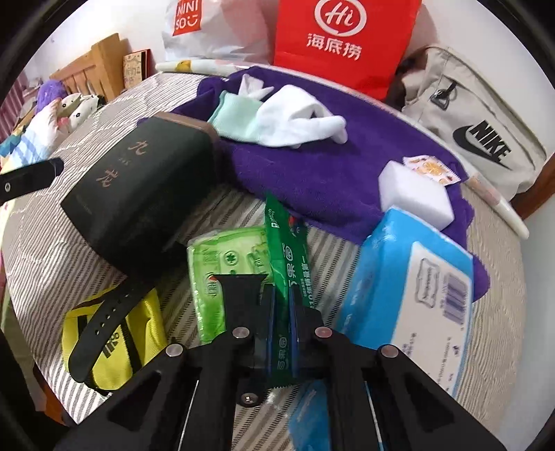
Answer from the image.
what depth is the dark box at
Not visible? Then just say "NOT_FOUND".
roughly 0.106 meters

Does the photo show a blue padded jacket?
no

From this vantage point, how far off is the pale green pack? Not visible? Then just say "NOT_FOUND".
roughly 0.128 meters

How far into the scene is the green packet at (285, 250), counting from the camera? Not visible? Then just say "NOT_FOUND".
roughly 0.137 meters

Locate a white sponge and estimate the distance from the camera (metres). Not visible? Then just say "NOT_FOUND".
(413, 194), 0.167 meters

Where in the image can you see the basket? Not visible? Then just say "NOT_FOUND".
NOT_FOUND

